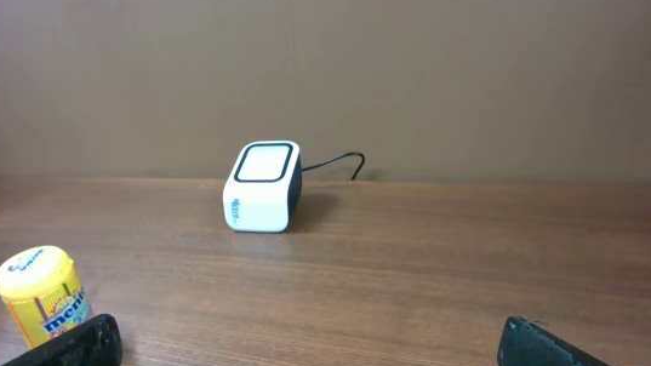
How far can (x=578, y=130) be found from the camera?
1.843 feet

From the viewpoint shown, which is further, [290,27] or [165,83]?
[165,83]

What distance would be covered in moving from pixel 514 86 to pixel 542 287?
0.298 metres

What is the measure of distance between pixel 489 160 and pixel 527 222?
142mm

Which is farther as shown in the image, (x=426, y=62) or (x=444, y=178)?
(x=444, y=178)

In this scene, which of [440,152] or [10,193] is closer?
[440,152]

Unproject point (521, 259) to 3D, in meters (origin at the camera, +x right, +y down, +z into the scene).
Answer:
(0.209, 0.082, 0.424)

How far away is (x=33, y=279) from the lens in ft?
1.007

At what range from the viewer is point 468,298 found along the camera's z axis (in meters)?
0.375

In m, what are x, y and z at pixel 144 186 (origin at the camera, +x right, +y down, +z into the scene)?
(-0.335, 0.006, 0.714)

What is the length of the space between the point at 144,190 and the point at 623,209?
72.1 centimetres

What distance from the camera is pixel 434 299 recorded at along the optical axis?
376 mm

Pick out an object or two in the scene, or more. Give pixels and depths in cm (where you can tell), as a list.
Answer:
- plain tan wall (435,58): 56.5 cm
- thin black cable (354,153)

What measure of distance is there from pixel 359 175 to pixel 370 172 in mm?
19

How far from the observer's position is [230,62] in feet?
2.075

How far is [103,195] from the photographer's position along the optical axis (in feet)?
2.259

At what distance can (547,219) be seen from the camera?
0.491 metres

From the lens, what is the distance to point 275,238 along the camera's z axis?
50.6 centimetres
